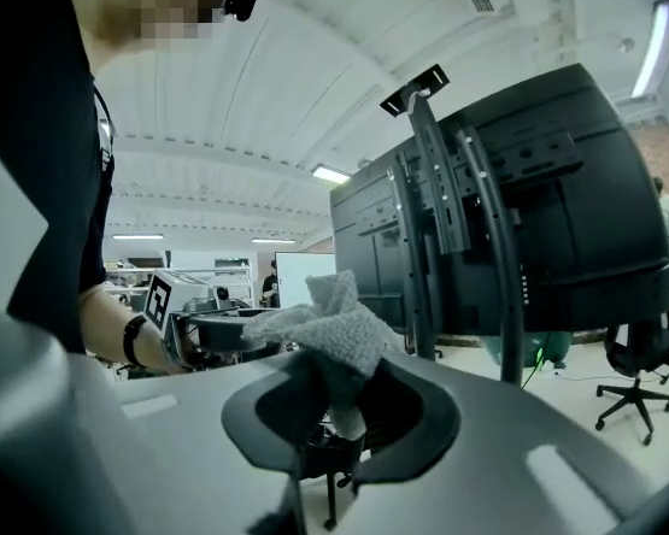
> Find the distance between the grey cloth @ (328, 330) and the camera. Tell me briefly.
Maybe 0.077 m.
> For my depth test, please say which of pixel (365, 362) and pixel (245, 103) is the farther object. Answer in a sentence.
It would be pixel (245, 103).
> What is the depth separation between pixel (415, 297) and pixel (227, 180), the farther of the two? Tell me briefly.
Approximately 2.021 m.
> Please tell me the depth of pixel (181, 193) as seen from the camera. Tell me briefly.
Maybe 2.490 m.
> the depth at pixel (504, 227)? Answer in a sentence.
Pixel (504, 227) sits about 0.258 m away.
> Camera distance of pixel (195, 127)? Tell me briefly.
1.376 m or so.
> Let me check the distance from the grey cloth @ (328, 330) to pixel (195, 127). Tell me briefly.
About 2.496 m apart.
